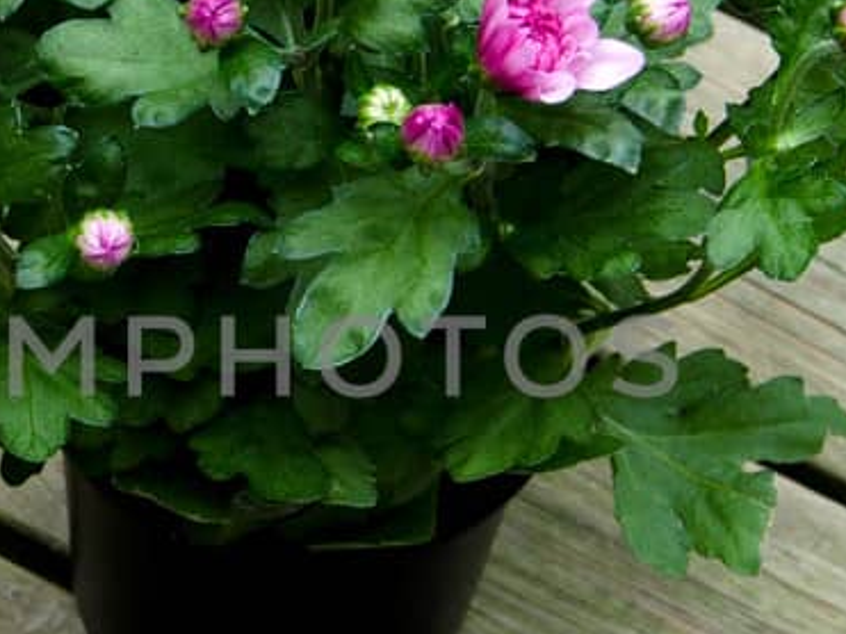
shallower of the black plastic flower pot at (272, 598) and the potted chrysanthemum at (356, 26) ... potted chrysanthemum
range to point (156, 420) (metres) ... 0.829
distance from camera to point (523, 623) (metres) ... 0.951
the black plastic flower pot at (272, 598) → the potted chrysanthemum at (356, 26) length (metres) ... 0.161
